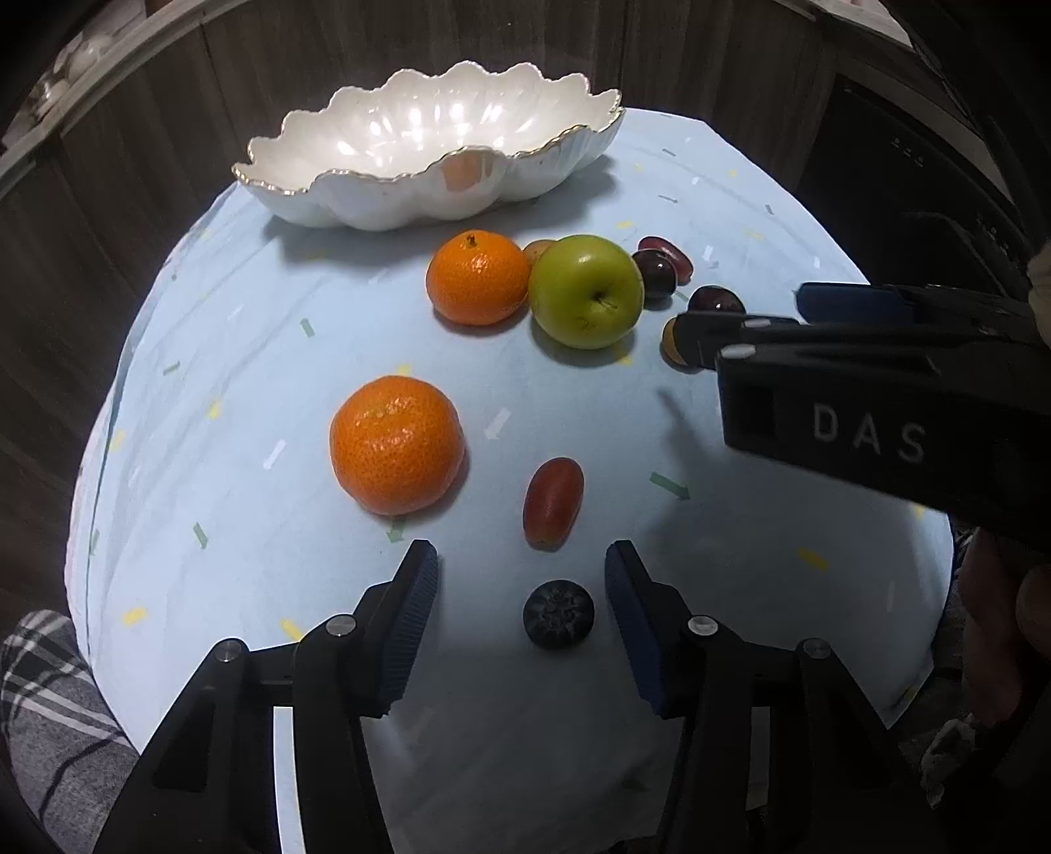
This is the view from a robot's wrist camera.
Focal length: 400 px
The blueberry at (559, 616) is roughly 2.2 centimetres across.
